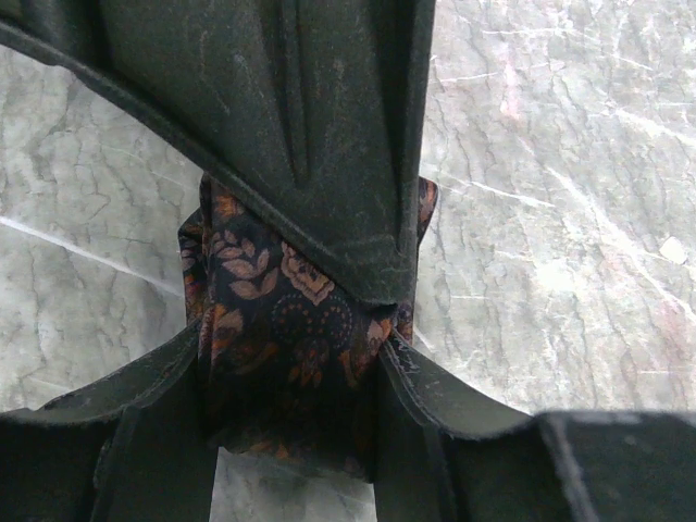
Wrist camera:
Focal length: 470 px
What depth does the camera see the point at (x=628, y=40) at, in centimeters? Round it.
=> About 20 centimeters from the camera.
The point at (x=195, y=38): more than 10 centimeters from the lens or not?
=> no
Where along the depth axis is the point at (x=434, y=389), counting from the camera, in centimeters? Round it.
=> Around 8 centimeters.
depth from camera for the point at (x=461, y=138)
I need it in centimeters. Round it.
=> The depth is 18 centimeters.
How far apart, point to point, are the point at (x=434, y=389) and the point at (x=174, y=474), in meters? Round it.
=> About 0.05 meters.
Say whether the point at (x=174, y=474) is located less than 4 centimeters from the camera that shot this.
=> no
